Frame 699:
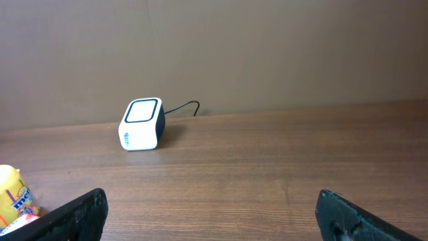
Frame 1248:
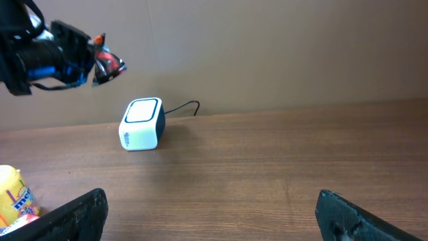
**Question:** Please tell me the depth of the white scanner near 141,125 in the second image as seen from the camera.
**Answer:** 490mm

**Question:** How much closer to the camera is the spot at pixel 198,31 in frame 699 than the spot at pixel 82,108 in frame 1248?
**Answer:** 128mm

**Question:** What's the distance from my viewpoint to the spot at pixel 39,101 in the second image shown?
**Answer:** 697mm

